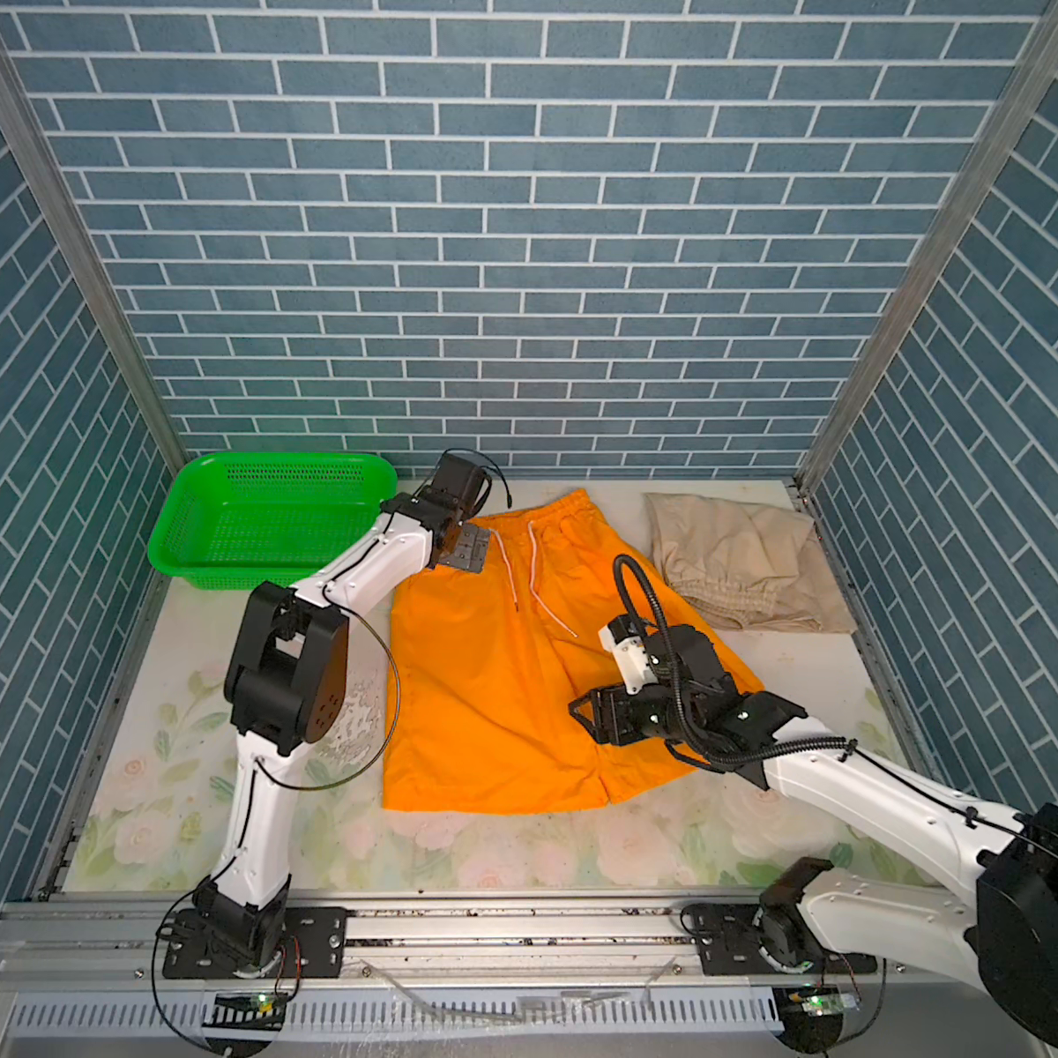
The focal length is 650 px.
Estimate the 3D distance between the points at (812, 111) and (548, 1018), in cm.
111.4
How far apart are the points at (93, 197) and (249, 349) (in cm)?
28.1
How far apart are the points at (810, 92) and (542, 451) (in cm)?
64.6
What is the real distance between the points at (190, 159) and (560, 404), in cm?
65.6
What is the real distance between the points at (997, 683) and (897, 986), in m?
0.386
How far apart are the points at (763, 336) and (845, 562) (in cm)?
44.5
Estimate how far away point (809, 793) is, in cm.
56.1
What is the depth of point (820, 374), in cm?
110.2
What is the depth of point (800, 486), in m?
1.281
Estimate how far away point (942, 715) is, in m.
0.934
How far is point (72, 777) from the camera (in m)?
0.925
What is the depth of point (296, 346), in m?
1.064
